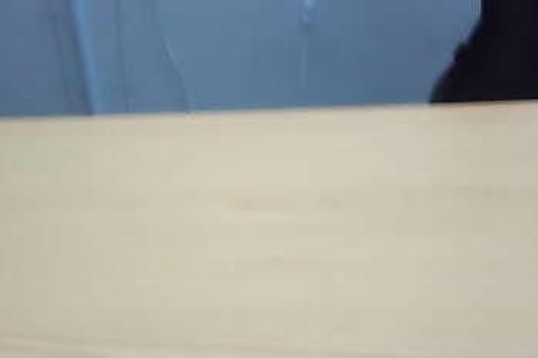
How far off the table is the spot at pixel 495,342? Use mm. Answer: Its height is 0 mm.
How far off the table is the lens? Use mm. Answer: It's 282 mm up.
